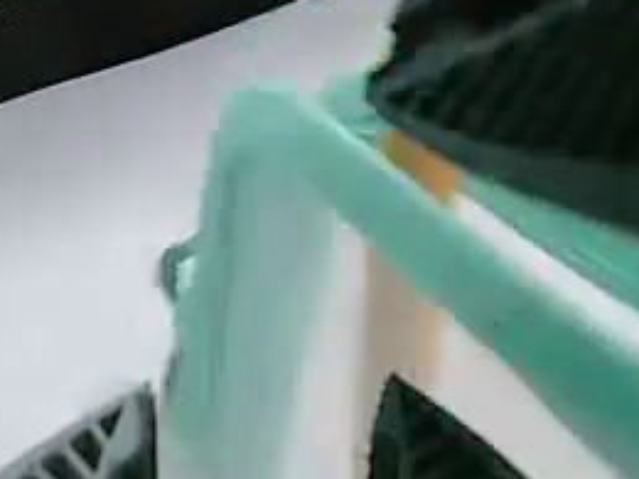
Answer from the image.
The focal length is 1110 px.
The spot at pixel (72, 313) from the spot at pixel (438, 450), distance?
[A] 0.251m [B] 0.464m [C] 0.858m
[A] 0.251m
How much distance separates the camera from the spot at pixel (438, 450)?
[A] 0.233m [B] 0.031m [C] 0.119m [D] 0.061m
[C] 0.119m
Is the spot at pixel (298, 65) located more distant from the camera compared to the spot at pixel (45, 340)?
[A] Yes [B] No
[A] Yes
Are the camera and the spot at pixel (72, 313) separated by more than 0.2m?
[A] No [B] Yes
[B] Yes
